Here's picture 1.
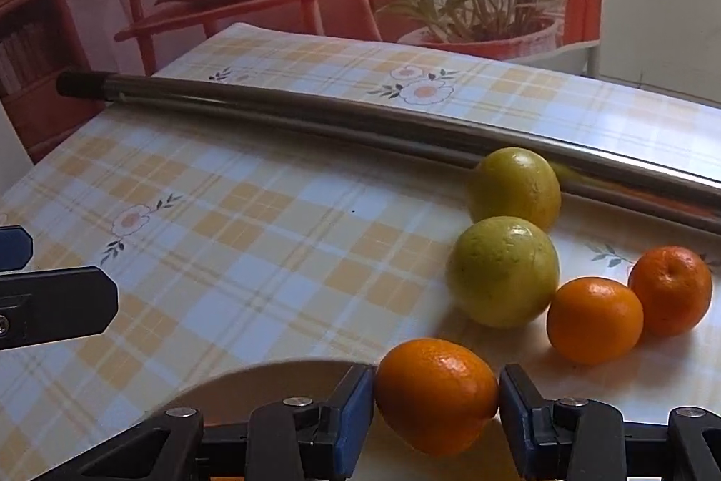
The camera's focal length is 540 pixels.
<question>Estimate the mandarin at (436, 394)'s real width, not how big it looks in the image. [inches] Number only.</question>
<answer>1.2</answer>
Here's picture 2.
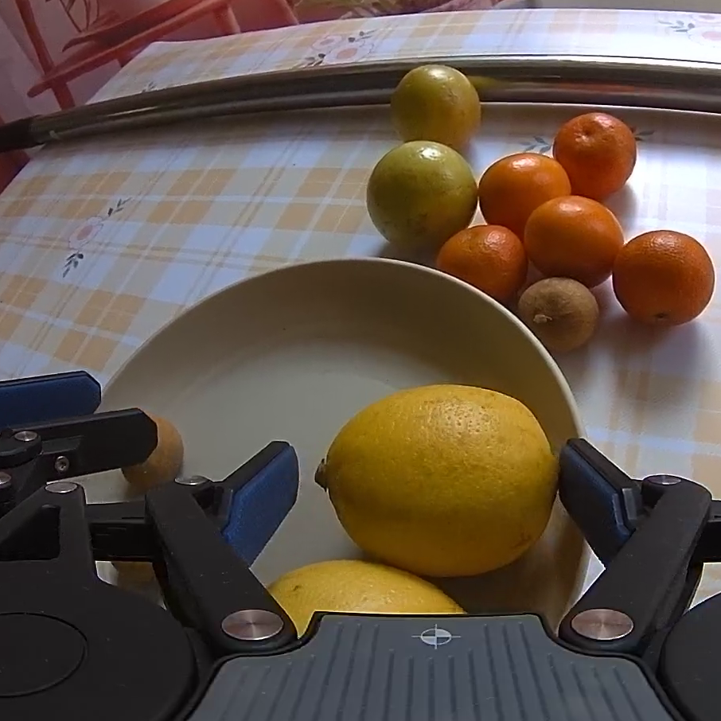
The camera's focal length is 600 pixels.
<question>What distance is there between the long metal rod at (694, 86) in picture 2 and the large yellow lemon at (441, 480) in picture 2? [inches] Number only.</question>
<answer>10.1</answer>
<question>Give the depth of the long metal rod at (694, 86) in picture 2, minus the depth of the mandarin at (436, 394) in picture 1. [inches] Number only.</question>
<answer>5.9</answer>
